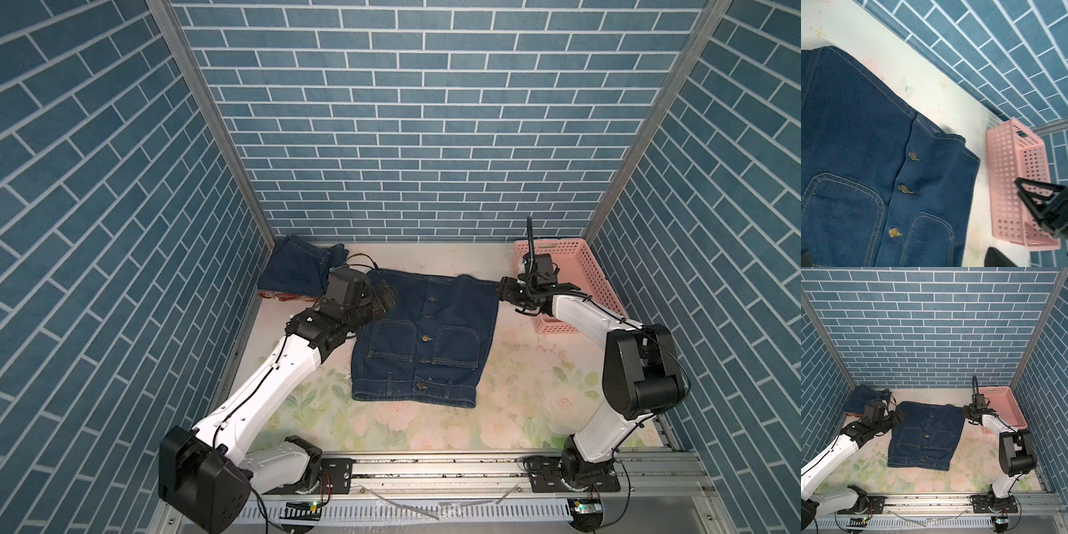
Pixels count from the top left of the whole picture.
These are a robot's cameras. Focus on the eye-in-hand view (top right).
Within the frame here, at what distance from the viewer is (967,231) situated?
444 mm

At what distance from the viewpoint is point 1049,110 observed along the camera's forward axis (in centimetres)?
74.9

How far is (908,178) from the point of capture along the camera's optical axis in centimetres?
33.2

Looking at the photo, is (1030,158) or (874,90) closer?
(874,90)

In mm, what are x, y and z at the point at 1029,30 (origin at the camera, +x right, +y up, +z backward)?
(205, 215, -480)

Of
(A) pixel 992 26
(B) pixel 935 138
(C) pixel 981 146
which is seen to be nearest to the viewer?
(B) pixel 935 138

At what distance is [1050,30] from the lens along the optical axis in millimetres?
484

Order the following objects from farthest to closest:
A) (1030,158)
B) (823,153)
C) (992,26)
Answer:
(1030,158) → (992,26) → (823,153)

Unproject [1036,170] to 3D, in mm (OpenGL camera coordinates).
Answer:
(366, -133, -734)

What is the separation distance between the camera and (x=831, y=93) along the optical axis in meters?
0.26

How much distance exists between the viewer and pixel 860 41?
0.35 metres

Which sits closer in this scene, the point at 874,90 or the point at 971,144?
the point at 874,90

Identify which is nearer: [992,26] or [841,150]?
[841,150]

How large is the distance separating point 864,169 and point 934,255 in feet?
0.70

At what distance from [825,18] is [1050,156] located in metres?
0.85

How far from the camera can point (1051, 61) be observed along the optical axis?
56.0 centimetres

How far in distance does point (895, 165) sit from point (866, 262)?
0.15m

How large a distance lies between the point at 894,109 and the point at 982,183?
13.65 inches

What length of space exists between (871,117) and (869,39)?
17.3 centimetres

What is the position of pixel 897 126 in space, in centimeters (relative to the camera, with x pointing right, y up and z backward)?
(-7.7, 1.1, -34.9)

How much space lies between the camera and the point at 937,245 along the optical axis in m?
0.34

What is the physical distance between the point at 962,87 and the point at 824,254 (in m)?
0.58

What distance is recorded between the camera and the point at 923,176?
1.183 feet
